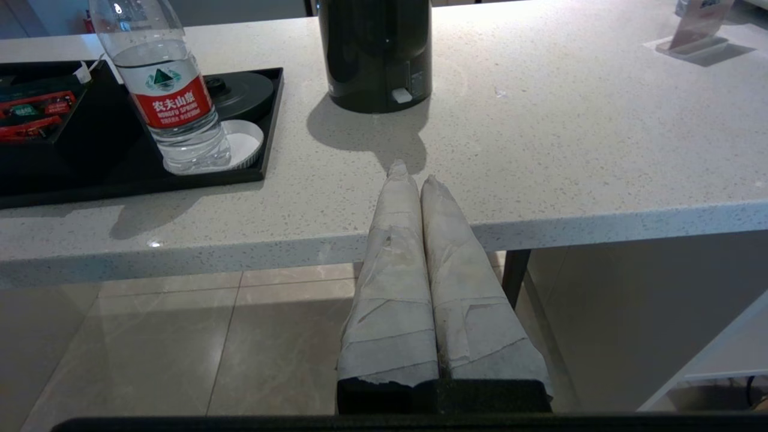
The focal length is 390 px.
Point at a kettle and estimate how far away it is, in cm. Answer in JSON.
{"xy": [377, 54], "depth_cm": 38.8}
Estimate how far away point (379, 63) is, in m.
0.393
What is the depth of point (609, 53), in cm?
48.3
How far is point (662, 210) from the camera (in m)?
0.295
